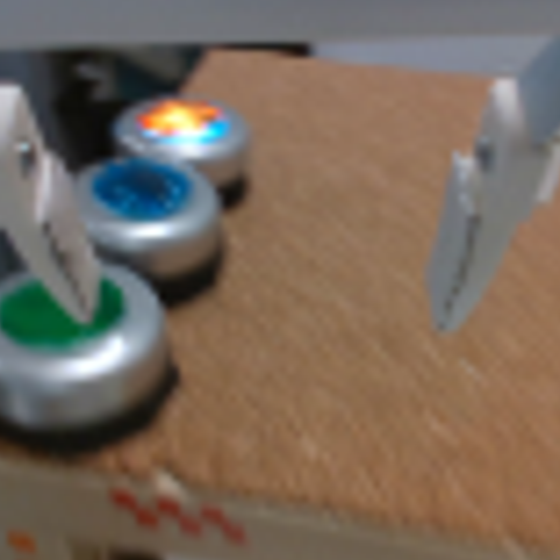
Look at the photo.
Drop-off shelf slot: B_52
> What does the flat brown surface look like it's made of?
Cardboard, or something similar
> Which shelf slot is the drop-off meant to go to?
The drop-off goes to slot B_52.
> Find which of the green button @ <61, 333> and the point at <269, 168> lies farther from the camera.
the point at <269, 168>
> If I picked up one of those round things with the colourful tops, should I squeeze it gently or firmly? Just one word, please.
Gently
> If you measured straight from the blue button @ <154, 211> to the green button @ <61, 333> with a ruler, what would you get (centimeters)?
approximately 7.7 centimeters
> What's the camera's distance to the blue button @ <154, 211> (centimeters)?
approximately 31.0 centimeters
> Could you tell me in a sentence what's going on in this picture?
Two gripper fingers reach over a brown surface where three round silver objects with green, blue and mostly orange tops sit in a row on the left.
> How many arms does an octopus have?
An octopus has eight arms.
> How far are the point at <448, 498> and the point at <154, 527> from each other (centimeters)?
approximately 10.2 centimeters
